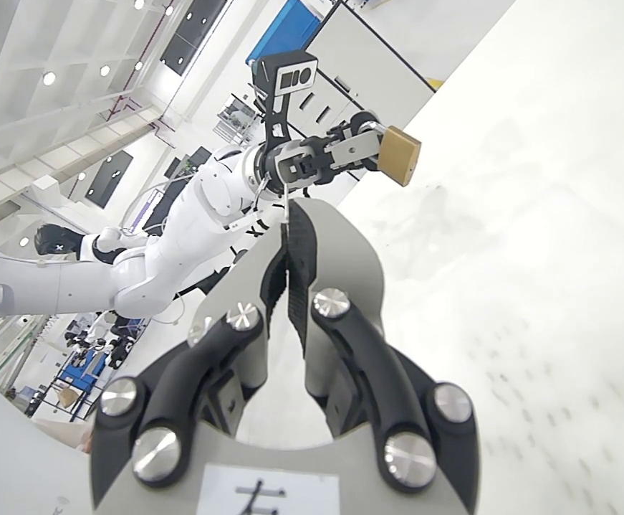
What's the depth of the padlock located at (x=400, y=155) in this frame in meters? Number only.
=> 0.30
I'd like the distance from the camera to the spot at (x=580, y=268). (in meters) Number only.
=> 0.26
The spot at (x=134, y=64) is how far from the padlock located at (x=400, y=155) in meters? Number only.
=> 6.80
